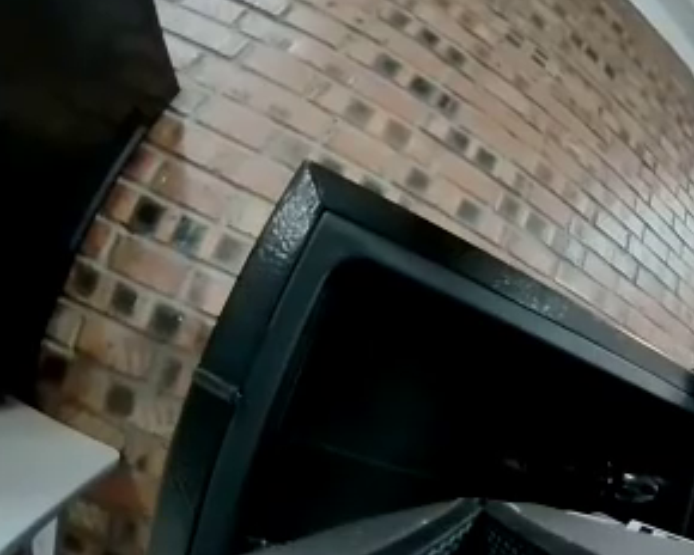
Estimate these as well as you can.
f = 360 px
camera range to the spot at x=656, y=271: 70.8 centimetres.
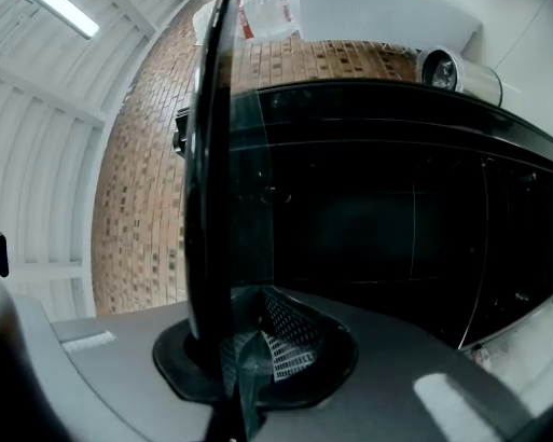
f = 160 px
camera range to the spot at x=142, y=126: 80.8 centimetres.
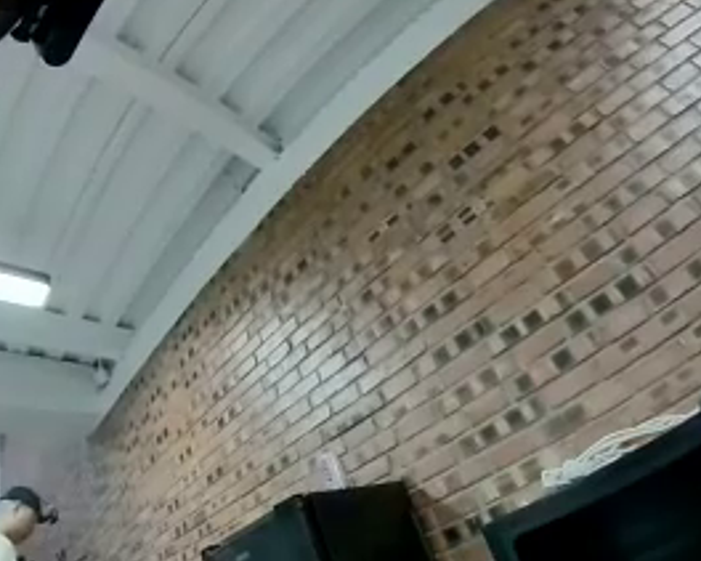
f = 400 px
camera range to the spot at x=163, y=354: 205.8 centimetres.
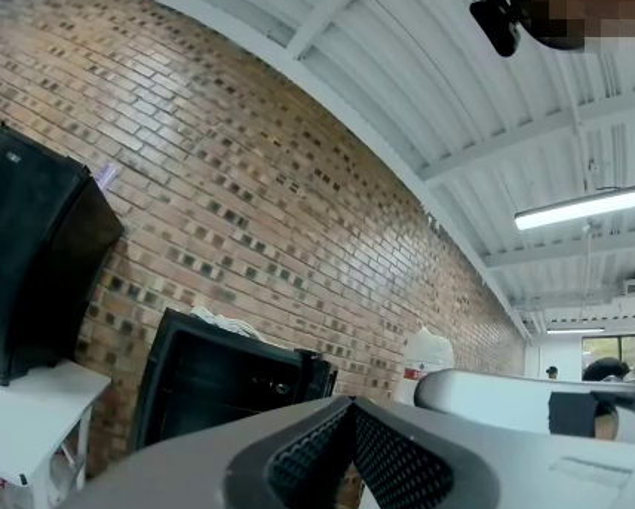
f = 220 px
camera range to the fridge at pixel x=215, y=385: 66.1 centimetres.
